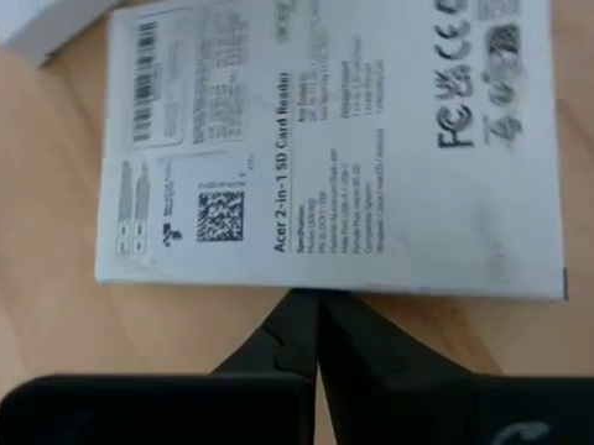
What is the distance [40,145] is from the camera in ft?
0.495

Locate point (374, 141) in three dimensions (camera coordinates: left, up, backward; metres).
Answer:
(-0.017, 0.018, -0.093)

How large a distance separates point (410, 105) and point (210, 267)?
60 millimetres

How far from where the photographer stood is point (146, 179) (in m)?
0.104

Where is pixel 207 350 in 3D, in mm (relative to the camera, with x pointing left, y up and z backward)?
(28, -40, -123)

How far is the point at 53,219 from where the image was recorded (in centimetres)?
14.5

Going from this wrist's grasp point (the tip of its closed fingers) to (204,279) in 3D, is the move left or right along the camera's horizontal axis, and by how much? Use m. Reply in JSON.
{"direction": "left", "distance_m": 0.027}

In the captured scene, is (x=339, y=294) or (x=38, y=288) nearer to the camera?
(x=339, y=294)

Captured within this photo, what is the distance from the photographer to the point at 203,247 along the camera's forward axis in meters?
0.099

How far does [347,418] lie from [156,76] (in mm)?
95

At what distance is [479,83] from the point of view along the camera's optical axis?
90 mm

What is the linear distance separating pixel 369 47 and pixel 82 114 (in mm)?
110

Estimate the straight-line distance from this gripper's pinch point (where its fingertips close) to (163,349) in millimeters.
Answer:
54

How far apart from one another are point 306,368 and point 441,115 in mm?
62

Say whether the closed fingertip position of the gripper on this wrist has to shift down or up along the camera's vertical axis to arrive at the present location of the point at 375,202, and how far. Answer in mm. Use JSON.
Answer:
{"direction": "up", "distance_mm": 24}

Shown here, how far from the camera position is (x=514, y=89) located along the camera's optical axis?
0.088m

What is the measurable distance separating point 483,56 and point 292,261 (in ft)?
0.202

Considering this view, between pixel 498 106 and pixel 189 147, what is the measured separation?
72 mm

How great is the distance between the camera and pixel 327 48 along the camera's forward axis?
97 millimetres

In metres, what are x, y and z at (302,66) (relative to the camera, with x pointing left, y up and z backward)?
(-0.001, 0.038, -0.098)

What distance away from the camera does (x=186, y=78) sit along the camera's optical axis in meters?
0.105

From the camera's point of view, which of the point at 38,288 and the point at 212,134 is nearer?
the point at 212,134

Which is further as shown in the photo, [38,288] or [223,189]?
[38,288]

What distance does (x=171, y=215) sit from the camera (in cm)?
10.2

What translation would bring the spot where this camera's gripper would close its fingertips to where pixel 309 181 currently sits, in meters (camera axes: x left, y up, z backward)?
(0.001, 0.029, 0.015)
